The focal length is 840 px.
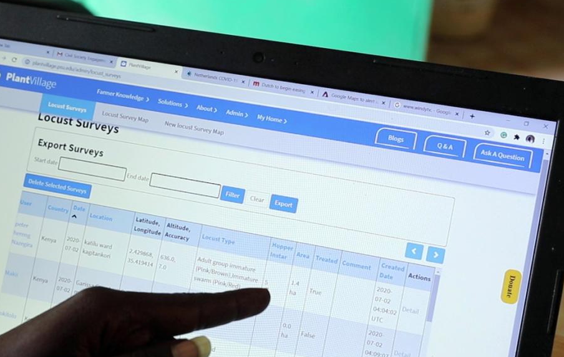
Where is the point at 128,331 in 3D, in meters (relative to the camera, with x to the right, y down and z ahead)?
(-0.09, 0.09, 0.50)

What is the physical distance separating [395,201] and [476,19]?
9.00 ft

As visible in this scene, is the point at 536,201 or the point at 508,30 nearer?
the point at 536,201

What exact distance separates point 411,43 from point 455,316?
181 cm

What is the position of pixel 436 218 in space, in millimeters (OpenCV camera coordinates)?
(111, 29, 608)

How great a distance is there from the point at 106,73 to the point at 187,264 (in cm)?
16

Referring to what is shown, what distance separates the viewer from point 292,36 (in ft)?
7.54

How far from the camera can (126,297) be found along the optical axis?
0.50 metres

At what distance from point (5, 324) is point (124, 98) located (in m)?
0.20

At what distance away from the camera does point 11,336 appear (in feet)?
1.57

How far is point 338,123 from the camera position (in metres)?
0.63

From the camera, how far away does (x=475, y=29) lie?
3.23 metres

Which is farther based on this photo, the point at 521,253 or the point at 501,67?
the point at 501,67

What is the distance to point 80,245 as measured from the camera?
643 mm

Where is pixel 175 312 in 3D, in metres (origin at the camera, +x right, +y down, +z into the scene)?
(-0.06, 0.08, 0.50)

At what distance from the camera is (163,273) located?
0.63 metres

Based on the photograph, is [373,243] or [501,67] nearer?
[373,243]

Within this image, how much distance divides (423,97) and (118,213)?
0.81 ft

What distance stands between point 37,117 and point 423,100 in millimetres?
301

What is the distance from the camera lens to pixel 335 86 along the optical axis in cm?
63

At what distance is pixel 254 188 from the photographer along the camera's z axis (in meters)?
0.63
